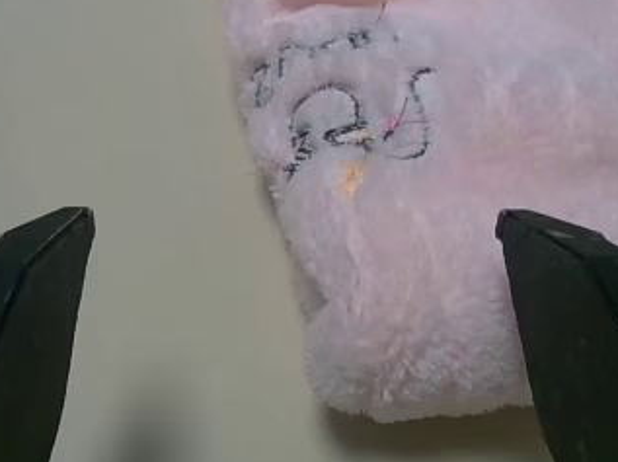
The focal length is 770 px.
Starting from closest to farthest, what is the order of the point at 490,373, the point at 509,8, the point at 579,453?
the point at 579,453
the point at 490,373
the point at 509,8

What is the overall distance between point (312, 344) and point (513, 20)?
0.342ft

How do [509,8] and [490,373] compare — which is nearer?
[490,373]

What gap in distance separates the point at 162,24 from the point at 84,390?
0.404ft

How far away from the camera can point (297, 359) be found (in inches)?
6.38

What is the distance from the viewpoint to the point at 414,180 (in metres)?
0.166

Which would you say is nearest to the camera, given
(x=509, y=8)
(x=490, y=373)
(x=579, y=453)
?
(x=579, y=453)

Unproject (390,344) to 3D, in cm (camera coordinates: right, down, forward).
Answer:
(1.5, 2.1, 14.8)

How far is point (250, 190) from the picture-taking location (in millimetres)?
190

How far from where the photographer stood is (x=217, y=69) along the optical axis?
0.713 ft

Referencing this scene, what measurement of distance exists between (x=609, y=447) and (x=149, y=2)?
7.45 inches

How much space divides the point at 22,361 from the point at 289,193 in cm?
9.3

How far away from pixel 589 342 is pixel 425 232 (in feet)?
0.198

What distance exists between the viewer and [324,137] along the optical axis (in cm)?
18.0

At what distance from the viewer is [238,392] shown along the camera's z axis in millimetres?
155

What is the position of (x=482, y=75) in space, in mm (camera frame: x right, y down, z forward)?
(41, -37, 185)

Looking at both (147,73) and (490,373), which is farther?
(147,73)

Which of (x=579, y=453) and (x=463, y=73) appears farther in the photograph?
(x=463, y=73)

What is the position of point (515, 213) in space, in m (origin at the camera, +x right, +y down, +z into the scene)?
(0.034, -0.003, 0.131)

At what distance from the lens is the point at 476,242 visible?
157mm

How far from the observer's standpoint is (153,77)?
0.693 ft

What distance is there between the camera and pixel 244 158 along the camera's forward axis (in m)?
0.196

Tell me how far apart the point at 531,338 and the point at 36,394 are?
0.232 ft
